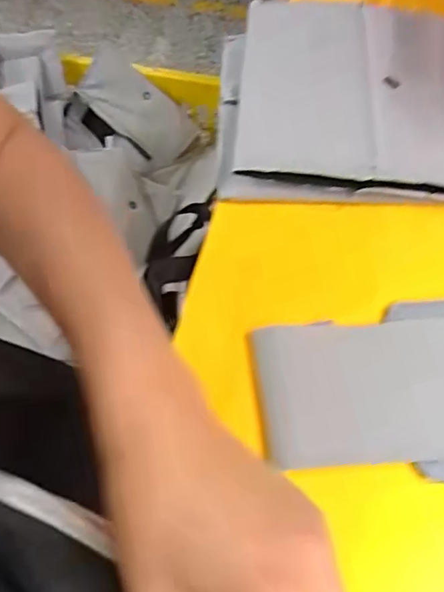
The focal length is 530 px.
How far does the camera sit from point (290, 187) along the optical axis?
44.3 cm

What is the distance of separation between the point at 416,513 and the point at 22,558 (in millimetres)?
250

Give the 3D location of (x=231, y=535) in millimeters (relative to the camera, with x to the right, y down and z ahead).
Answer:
(3, 83, 196)

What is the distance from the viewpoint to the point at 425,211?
1.503 ft

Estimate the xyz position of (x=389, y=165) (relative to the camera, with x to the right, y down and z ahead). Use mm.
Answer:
(138, -108, 428)

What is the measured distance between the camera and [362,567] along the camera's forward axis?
37.2 cm

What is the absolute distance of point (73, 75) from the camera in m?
0.938

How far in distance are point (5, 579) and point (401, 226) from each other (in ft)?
1.263

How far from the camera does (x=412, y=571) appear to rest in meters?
0.369

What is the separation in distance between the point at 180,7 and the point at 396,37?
1.283m

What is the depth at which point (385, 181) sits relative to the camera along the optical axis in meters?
0.430

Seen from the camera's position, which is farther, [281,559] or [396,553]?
[396,553]

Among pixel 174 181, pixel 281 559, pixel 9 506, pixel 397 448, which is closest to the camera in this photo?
pixel 281 559

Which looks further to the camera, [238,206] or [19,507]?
[238,206]

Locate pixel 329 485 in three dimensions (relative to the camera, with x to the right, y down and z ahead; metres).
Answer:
(0.072, 0.125, 0.369)

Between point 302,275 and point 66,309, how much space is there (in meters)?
0.257

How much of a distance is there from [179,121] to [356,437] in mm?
732

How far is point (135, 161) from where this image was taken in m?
0.979

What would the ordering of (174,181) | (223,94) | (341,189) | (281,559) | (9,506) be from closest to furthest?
(281,559)
(9,506)
(341,189)
(223,94)
(174,181)

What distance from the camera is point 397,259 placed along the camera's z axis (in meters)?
0.477

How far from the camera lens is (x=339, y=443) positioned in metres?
0.368

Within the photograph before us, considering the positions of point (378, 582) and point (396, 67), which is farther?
point (396, 67)

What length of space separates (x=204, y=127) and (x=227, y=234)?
55.2 cm
